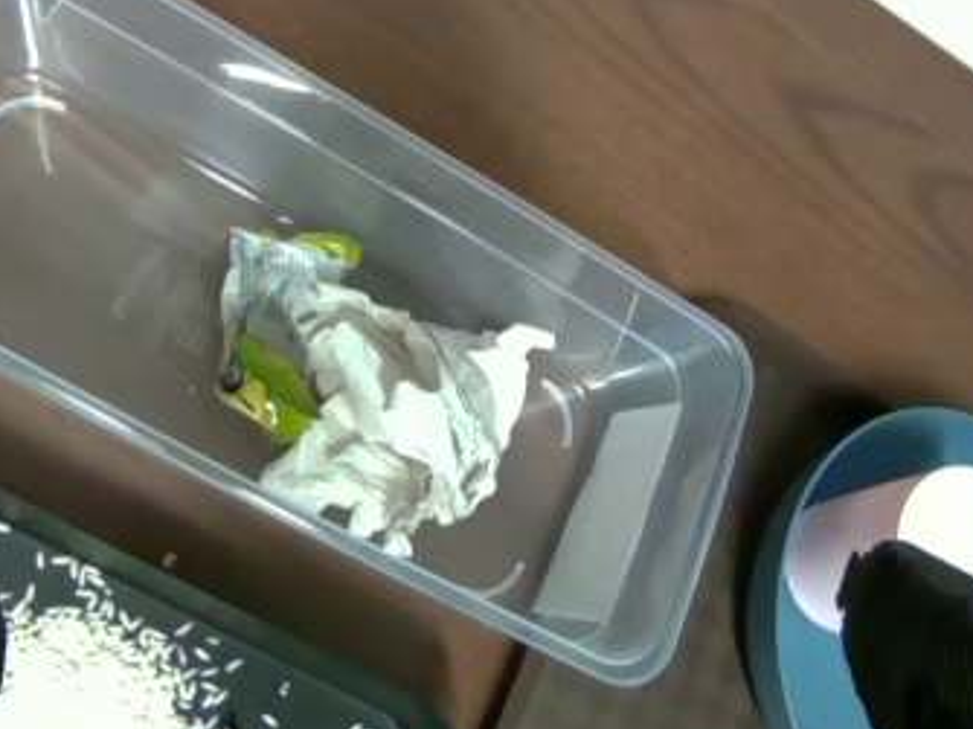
<question>Is the light-blue cup leftward or rightward of the gripper? Reply in plain English.</question>
<answer>Measured against the claw, the light-blue cup lies right.</answer>
<question>Give the depth of the light-blue cup relative to the camera. A rough figure will do. Reply in plain English.</question>
<answer>The camera depth at the light-blue cup is 0.44 m.</answer>
